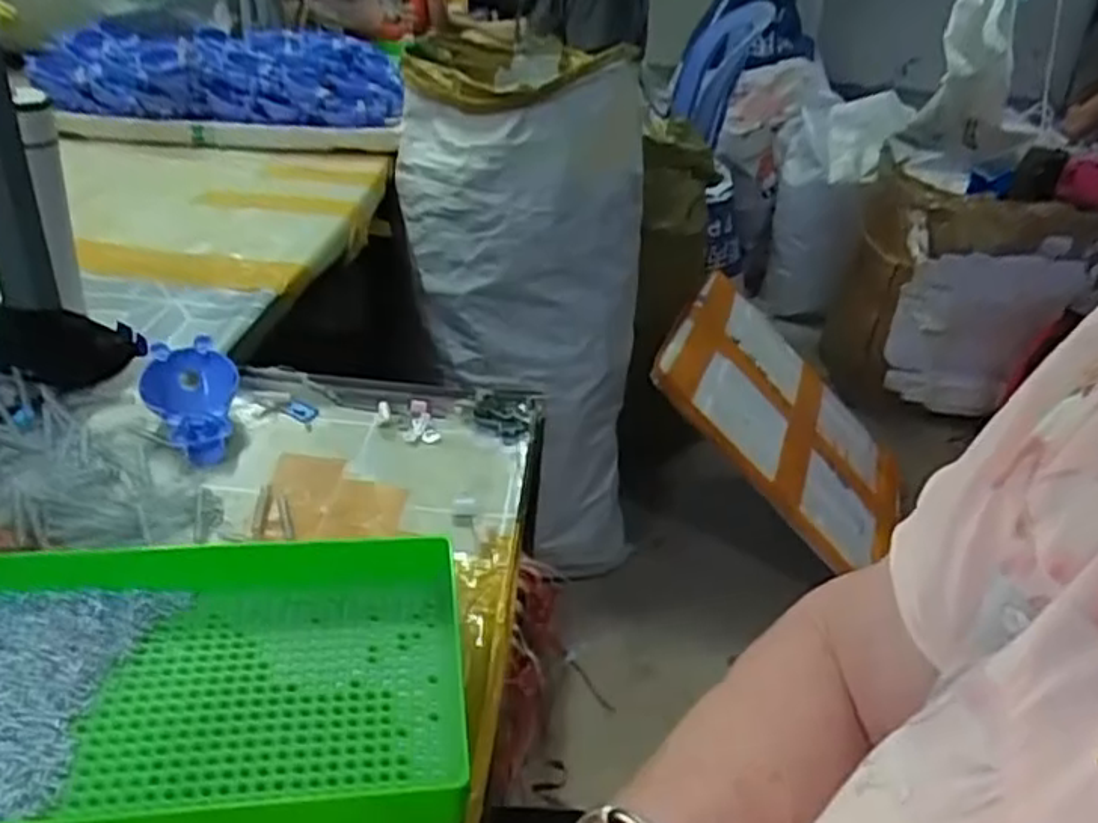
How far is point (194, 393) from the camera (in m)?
0.556
